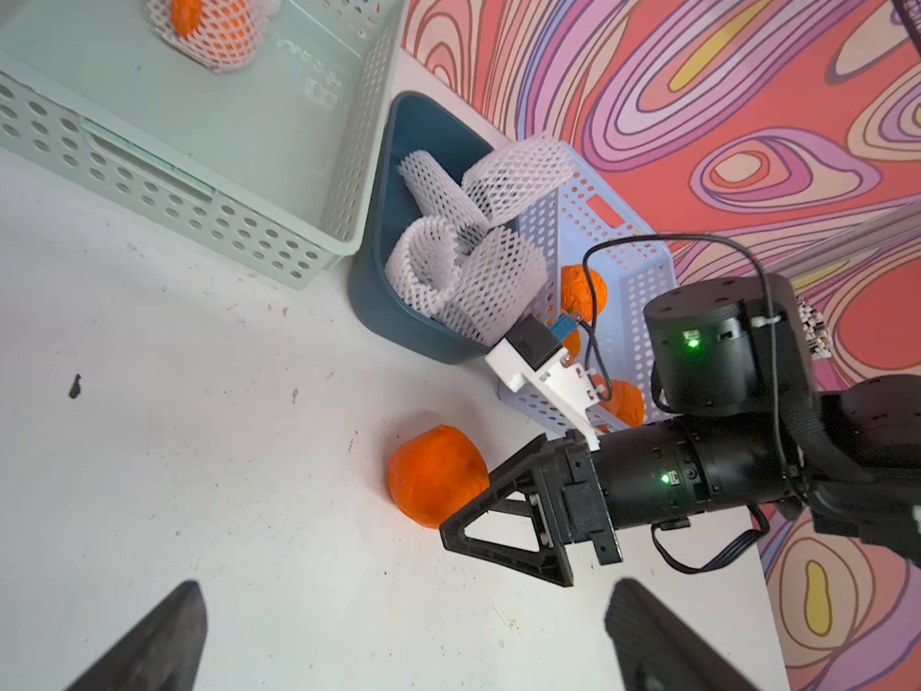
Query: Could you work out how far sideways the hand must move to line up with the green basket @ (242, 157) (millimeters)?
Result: Something like 135 mm to the left.
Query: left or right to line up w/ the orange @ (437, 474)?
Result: The orange @ (437, 474)? right.
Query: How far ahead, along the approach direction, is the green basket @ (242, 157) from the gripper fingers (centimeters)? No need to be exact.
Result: Still 33 cm.
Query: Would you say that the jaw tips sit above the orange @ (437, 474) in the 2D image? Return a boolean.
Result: False.
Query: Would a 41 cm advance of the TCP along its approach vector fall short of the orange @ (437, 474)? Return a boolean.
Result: False
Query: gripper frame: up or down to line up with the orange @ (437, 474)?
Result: Shift down.
